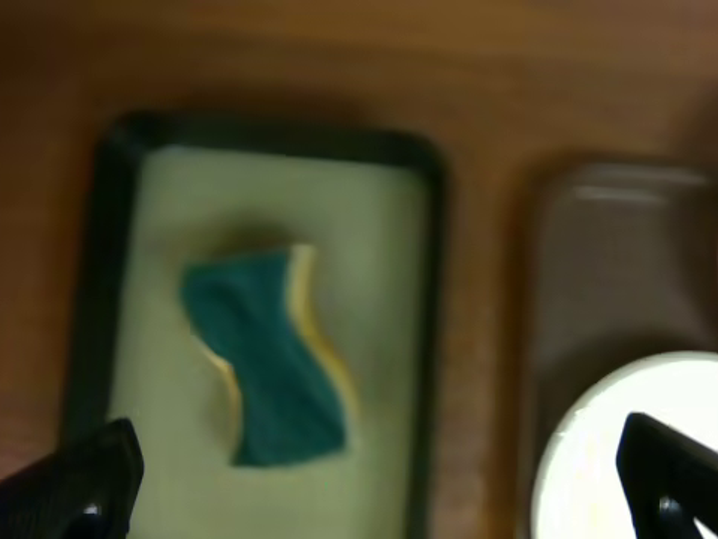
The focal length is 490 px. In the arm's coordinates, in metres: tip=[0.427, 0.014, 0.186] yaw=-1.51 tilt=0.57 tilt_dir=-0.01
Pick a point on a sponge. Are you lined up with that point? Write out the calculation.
Sponge: at (269, 360)
Spot straight below the gripper: (366, 364)
Error right in the image ≈ -0.051 m
Error up in the image ≈ 0.005 m
Image right, in the arm's axes = (cos(yaw), sin(yaw)) = (cos(-1.51), sin(-1.51)) = (0.061, -0.998)
Image up, in the arm's axes = (-sin(yaw), cos(yaw)) = (0.998, 0.061)
Move = error right × image right + error up × image up = -0.051 × (0.061, -0.998) + 0.005 × (0.998, 0.061) = (0.002, 0.051) m
Goal = tip + move = (0.427, 0.014) + (0.002, 0.051) = (0.429, 0.065) m
Distance to move = √(0.002² + 0.051²) = 0.051 m
Lined up (within 0.02 m)? 0.051 ≥ 0.02, so no
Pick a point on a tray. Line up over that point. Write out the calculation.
Tray: at (606, 270)
Spot straight below the gripper: (366, 364)
Error right in the image ≈ 0.149 m
Error up in the image ≈ 0.057 m
Image right, in the arm's axes = (cos(yaw), sin(yaw)) = (cos(-1.51), sin(-1.51)) = (0.061, -0.998)
Image up, in the arm's axes = (-sin(yaw), cos(yaw)) = (0.998, 0.061)
Move = error right × image right + error up × image up = 0.149 × (0.061, -0.998) + 0.057 × (0.998, 0.061) = (0.066, -0.145) m
Goal = tip + move = (0.427, 0.014) + (0.066, -0.145) = (0.493, -0.131) m
Distance to move = √(0.066² + (-0.145)²) = 0.159 m
Lined up before moving (within 0.02 m)? 0.159 ≥ 0.02, so no
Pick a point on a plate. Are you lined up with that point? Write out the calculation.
Plate: at (593, 476)
Spot straight below the gripper: (366, 364)
Error right in the image ≈ 0.136 m
Error up in the image ≈ -0.066 m
Image right, in the arm's axes = (cos(yaw), sin(yaw)) = (cos(-1.51), sin(-1.51)) = (0.061, -0.998)
Image up, in the arm's axes = (-sin(yaw), cos(yaw)) = (0.998, 0.061)
Move = error right × image right + error up × image up = 0.136 × (0.061, -0.998) + (-0.066) × (0.998, 0.061) = (-0.058, -0.140) m
Goal = tip + move = (0.427, 0.014) + (-0.058, -0.140) = (0.369, -0.126) m
Distance to move = √((-0.058)² + (-0.140)²) = 0.152 m
Lined up (within 0.02 m)? 0.152 ≥ 0.02, so no
